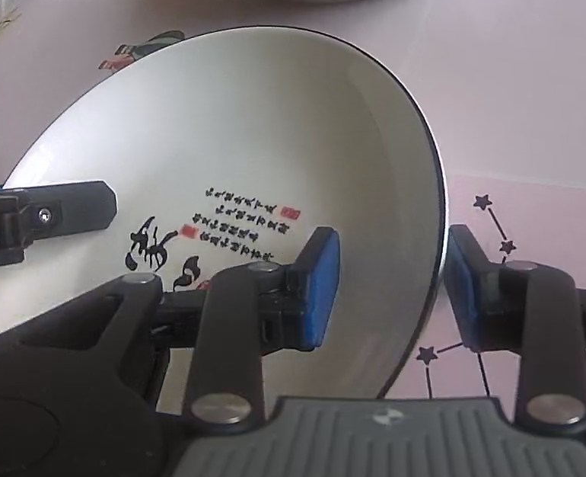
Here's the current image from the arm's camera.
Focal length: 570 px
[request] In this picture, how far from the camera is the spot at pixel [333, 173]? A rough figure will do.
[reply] 17 cm
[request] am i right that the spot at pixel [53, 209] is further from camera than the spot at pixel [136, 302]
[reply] yes
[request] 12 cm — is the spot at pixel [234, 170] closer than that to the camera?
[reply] no
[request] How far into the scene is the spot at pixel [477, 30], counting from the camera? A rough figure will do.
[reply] 22 cm
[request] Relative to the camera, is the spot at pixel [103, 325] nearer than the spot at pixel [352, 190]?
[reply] yes
